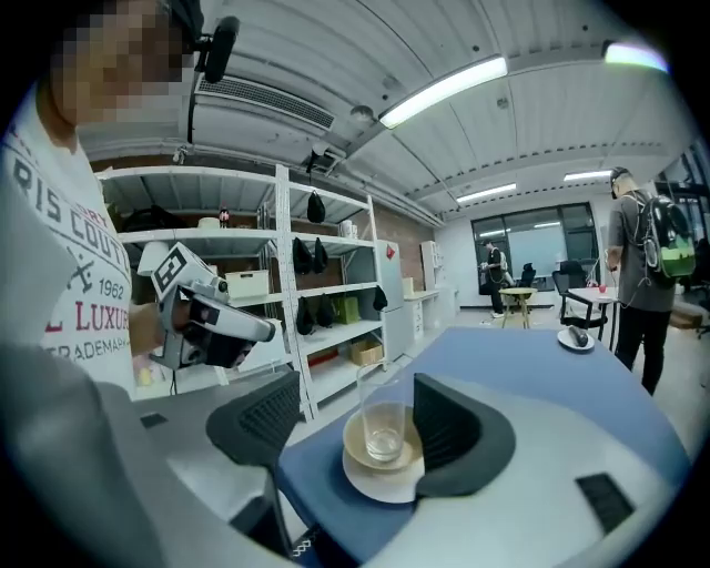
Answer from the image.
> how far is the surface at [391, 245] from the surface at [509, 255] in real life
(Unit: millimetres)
Close to 4095 millimetres.
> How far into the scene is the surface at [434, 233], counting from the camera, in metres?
Its depth is about 4.767 metres.
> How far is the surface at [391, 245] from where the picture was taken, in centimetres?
202.0 centimetres.
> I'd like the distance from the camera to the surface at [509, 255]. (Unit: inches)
I'd estimate 140.4 inches.
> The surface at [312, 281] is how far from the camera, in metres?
Its depth is about 1.915 metres.
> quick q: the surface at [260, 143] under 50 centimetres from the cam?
no
